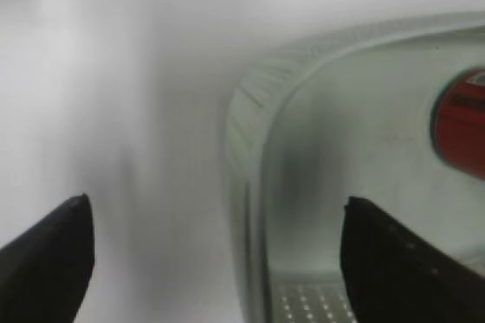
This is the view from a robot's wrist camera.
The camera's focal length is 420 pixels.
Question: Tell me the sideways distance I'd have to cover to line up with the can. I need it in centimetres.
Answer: right 10.7

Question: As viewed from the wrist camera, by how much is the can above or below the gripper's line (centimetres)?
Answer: up 0.4

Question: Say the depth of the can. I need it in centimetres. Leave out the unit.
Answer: 18.8

